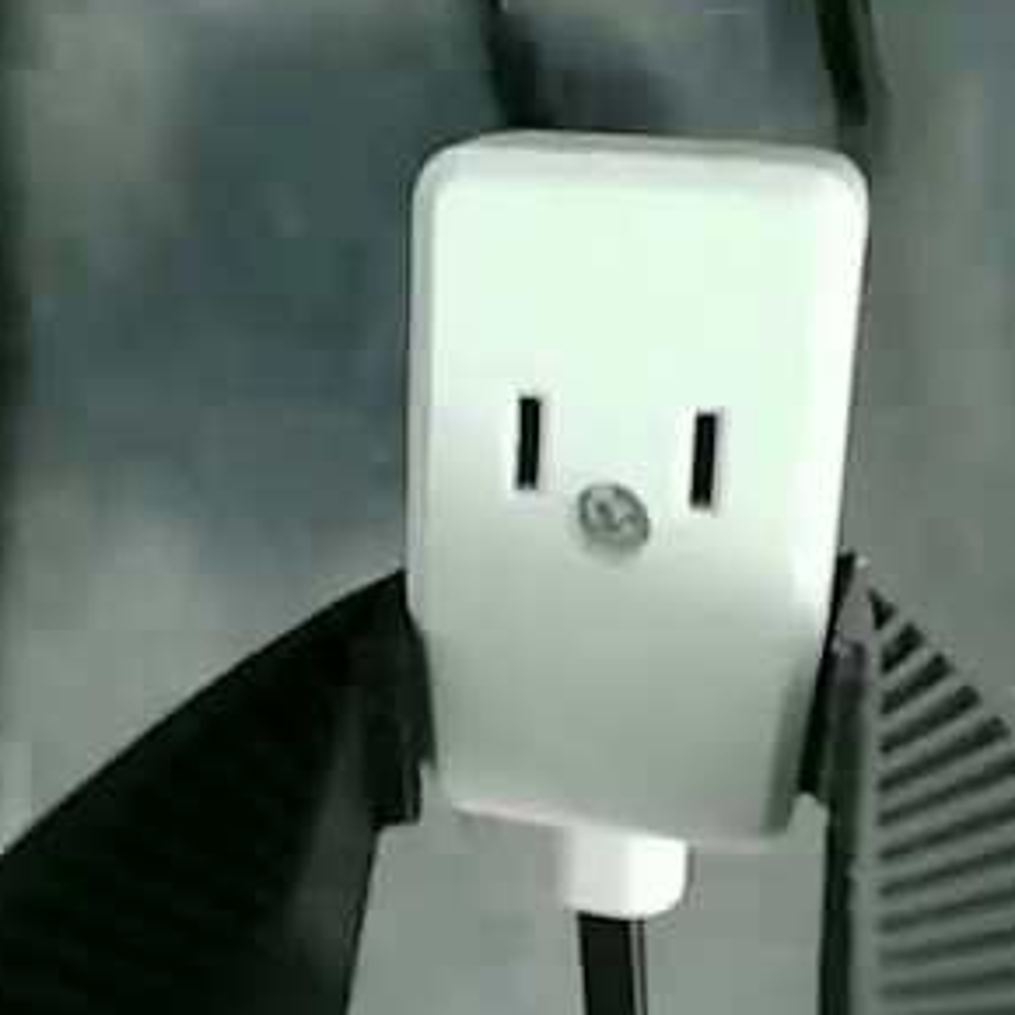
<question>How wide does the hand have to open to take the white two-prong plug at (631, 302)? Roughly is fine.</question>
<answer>3 cm, roughly.</answer>
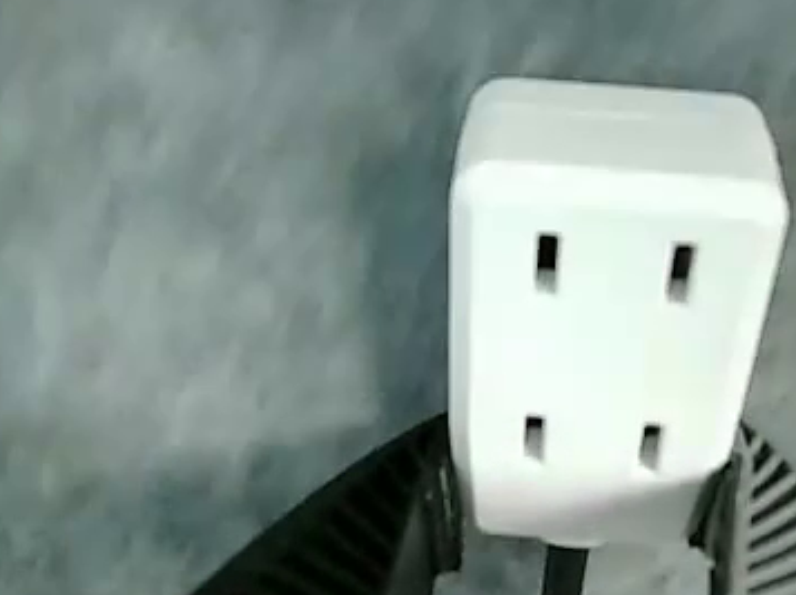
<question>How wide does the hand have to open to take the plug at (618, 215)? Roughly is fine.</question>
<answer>3 cm, roughly.</answer>
